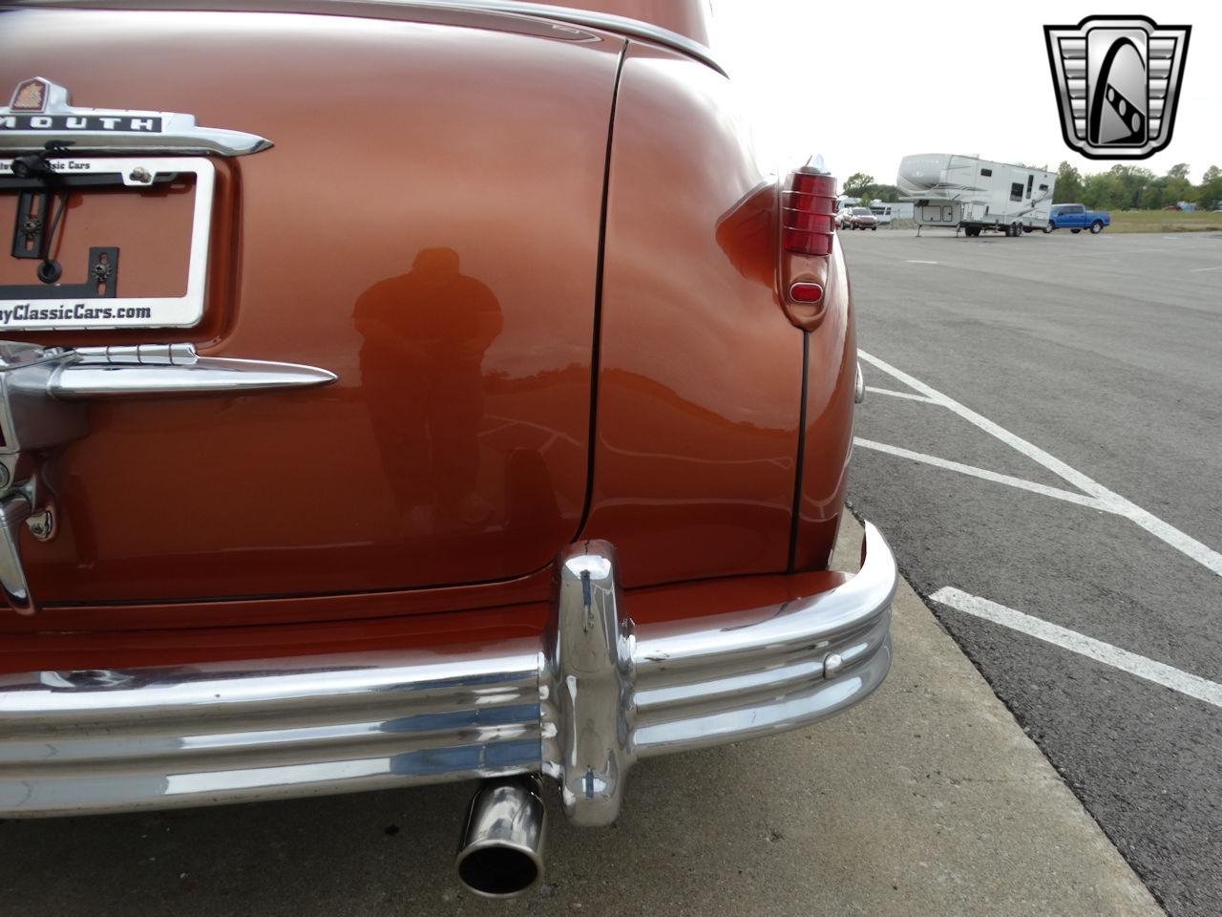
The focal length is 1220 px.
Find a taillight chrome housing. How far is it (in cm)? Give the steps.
Pixel: (810, 245)
Opposite edges: (811, 160), (811, 330)
Apparent span = 330 - 160 = 170 px
Physical span ≈ 17.2 cm
Depth = focal length · physical span / apparent span = 1220 · 17.2 / 170 = 123.4 cm
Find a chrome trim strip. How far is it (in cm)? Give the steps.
Pixel: (171, 373)
Opposite edges: (53, 373), (335, 375)
Apparent span = √((335 - 53)² + (375 - 373)²) = 282 px
Physical span ≈ 25.4 cm
Depth = focal length · physical span / apparent span = 1220 · 25.4 / 282 = 109.9 cm
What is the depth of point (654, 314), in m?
1.184
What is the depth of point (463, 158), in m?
1.159
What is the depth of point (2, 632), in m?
1.169
